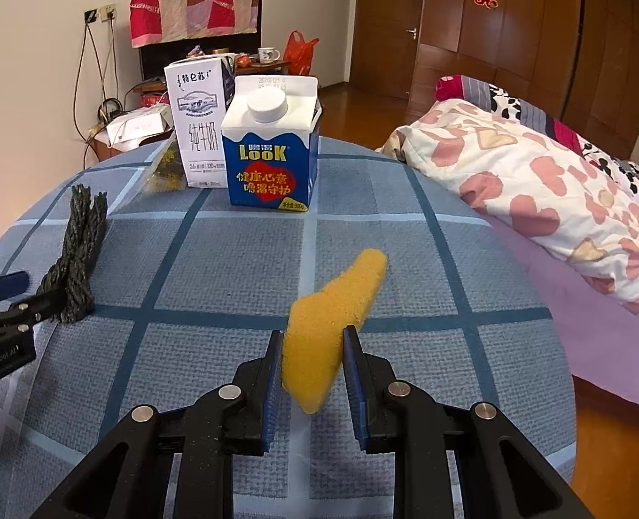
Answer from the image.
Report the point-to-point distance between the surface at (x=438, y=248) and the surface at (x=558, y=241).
about 0.46 metres
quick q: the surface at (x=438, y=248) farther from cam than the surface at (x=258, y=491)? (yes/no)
yes
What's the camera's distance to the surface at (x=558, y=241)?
about 0.45 metres
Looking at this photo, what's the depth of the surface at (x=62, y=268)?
about 0.16 metres
